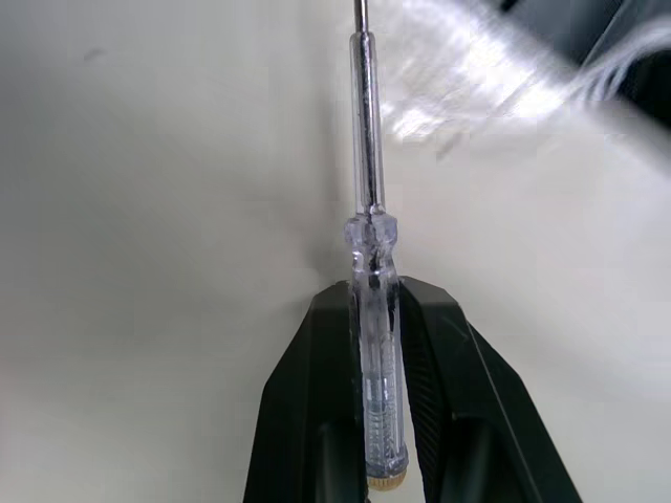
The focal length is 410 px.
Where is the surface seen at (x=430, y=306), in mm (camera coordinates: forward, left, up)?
(78, -18, -10)

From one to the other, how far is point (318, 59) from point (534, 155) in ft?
0.19

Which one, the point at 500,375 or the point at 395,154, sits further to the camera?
the point at 395,154

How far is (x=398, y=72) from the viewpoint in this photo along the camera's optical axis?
3.87 inches

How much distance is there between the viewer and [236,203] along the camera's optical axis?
99 mm

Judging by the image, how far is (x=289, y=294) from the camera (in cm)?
10.1

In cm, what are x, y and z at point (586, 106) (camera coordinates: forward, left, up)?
(10.2, -6.3, 3.7)

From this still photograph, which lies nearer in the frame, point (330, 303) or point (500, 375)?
point (500, 375)

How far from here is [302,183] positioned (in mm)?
99

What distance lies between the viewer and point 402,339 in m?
0.09

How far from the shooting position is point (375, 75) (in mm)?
97

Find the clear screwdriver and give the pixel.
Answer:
(367, 253)

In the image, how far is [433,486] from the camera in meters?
0.07

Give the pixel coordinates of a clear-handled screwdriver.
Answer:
[367, 210]

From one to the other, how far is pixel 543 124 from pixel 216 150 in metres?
0.08

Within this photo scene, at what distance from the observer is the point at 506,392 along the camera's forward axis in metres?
0.06

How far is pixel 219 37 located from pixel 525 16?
0.07m

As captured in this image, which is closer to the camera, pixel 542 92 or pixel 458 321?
pixel 458 321

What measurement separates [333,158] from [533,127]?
51mm
